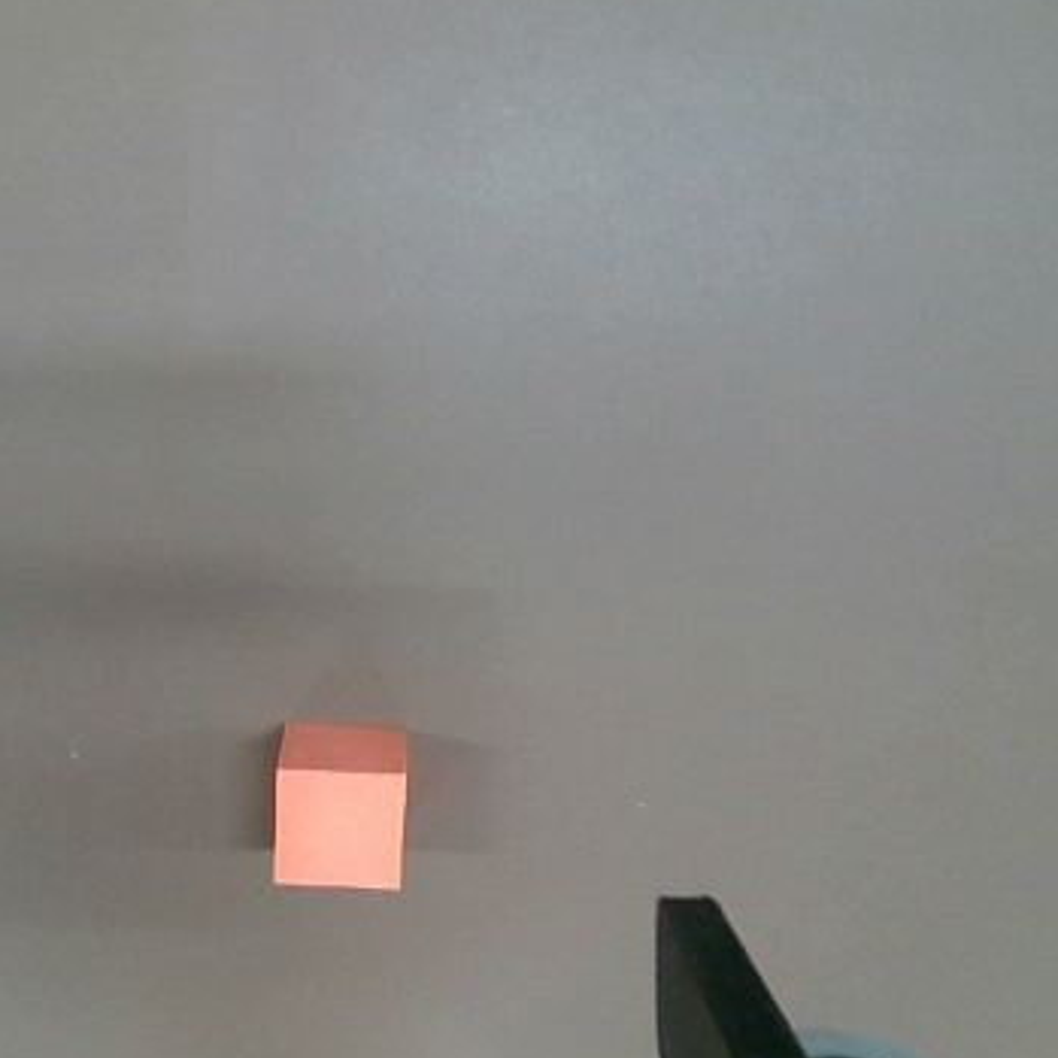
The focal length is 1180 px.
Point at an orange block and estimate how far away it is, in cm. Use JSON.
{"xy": [344, 771], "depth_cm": 55.5}
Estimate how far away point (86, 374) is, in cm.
57.3
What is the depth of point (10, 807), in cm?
61.7
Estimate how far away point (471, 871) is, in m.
0.626
